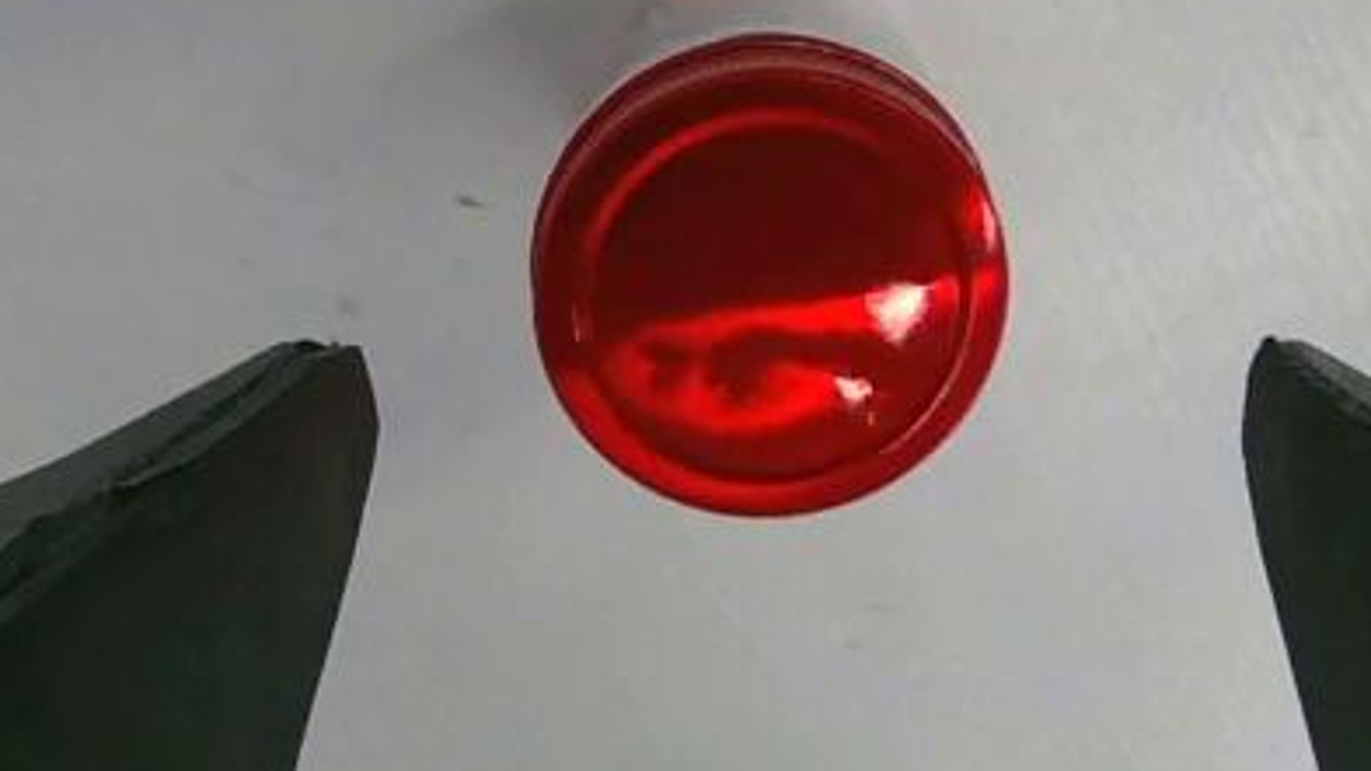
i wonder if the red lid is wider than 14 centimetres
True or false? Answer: False.
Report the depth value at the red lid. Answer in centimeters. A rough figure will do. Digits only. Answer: 20
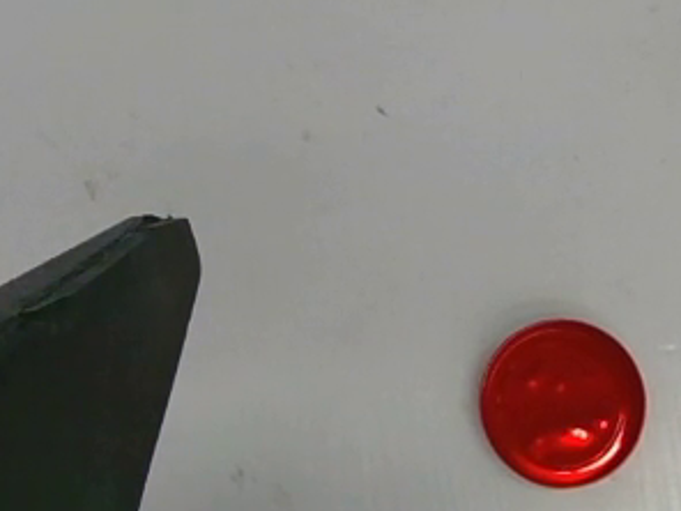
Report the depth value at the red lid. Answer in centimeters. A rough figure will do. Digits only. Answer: 39
